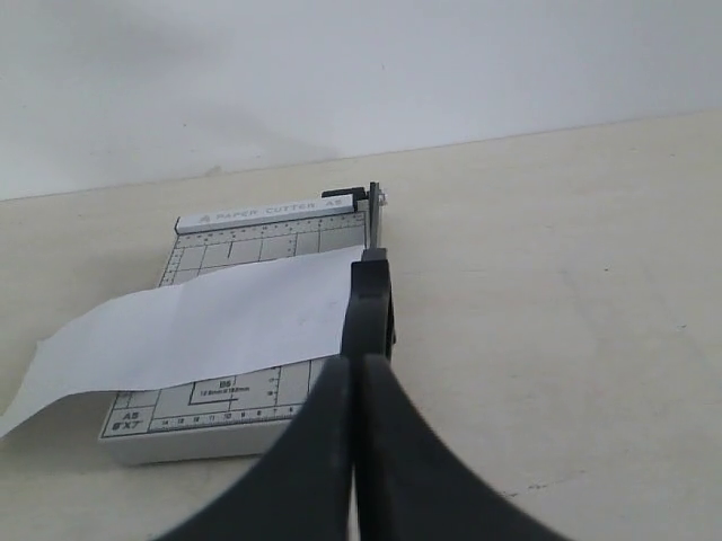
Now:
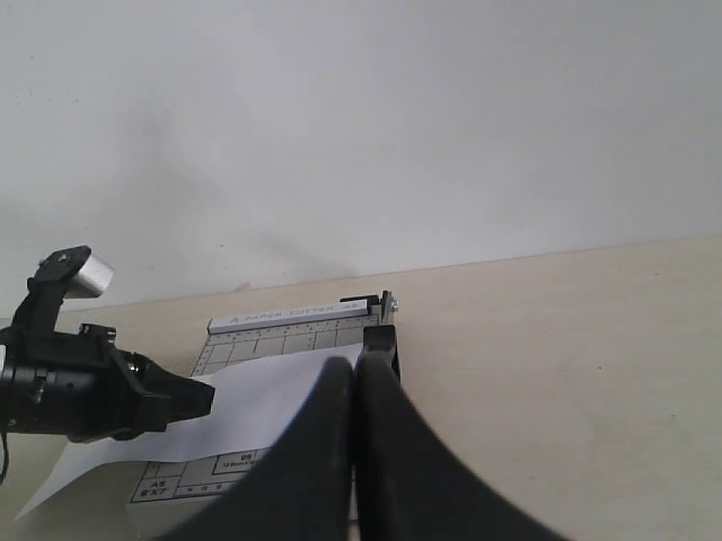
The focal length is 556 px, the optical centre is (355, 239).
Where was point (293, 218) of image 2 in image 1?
[265, 93]
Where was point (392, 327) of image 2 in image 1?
[383, 259]
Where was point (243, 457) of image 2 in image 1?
[221, 383]
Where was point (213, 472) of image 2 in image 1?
[190, 402]
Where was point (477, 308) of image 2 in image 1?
[474, 198]
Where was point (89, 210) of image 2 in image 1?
[23, 85]
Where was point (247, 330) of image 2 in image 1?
[220, 230]
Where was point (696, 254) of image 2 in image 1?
[718, 131]
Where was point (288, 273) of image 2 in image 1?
[262, 156]
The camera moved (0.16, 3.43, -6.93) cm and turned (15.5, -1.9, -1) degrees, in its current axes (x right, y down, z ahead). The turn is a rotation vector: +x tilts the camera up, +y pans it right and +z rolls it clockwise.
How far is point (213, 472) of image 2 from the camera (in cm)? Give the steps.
In image 1: (190, 402)
Lens distortion: small
With the camera's turn undone = (190, 402) rotated by (-15.5, 1.9, 1) degrees = (186, 578)
Disparity in y = 578 - 472 = 106 px
Pixels from centre = 578 - 239 = 339 px
Depth = (focal length * move down - pixels from centre * move ahead) / disparity = (556 * 3.43 - 339 * (-6.93)) / 106 = (1907.08 - (-2349.27)) / 106 = 4256.35 / 106 = 40.2 cm
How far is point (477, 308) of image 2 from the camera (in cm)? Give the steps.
In image 1: (474, 198)
Lens distortion: small
With the camera's turn undone = (474, 198) rotated by (-15.5, 1.9, 1) degrees = (495, 353)
Disparity in y = 353 - 308 = 45 px
Pixels from centre = 353 - 239 = 114 px
Depth = (focal length * move down - pixels from centre * move ahead) / disparity = (556 * 3.43 - 114 * (-6.93)) / 45 = (1907.08 - (-790.02)) / 45 = 2697.1 / 45 = 59.9 cm
